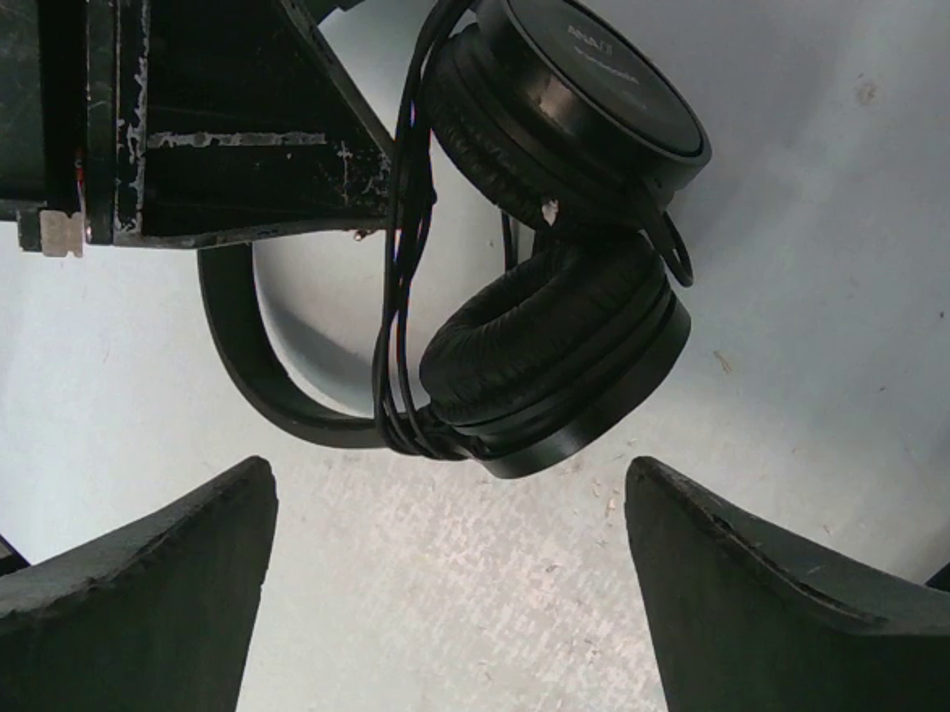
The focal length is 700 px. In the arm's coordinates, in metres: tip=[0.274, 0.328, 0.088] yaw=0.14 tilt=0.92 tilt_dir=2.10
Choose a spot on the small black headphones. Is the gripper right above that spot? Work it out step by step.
Small black headphones: pixel (562, 122)
Spot straight below the gripper: (564, 431)
Error right in the picture ≈ 0.025 m
Error up in the picture ≈ 0.070 m
Picture right, in the arm's axes = (cos(yaw), sin(yaw)) = (cos(0.14), sin(0.14)) = (0.990, 0.140)
Picture up, in the arm's axes = (-sin(yaw), cos(yaw)) = (-0.140, 0.990)
Move = error right * picture right + error up * picture up = 0.025 * (0.990, 0.140) + 0.070 * (-0.140, 0.990) = (0.015, 0.073) m
New position = tip + move = (0.274, 0.328) + (0.015, 0.073) = (0.289, 0.401) m
Length of the move = sqrt(0.015^2 + 0.073^2) = 0.075 m
Lined up (within 0.02 m)? 0.075 >= 0.02, so no
